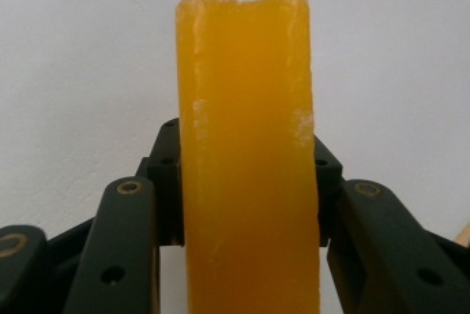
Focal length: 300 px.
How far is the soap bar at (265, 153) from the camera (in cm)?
7.5
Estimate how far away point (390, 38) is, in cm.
17.2
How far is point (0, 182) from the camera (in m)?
0.15
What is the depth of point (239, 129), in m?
0.07
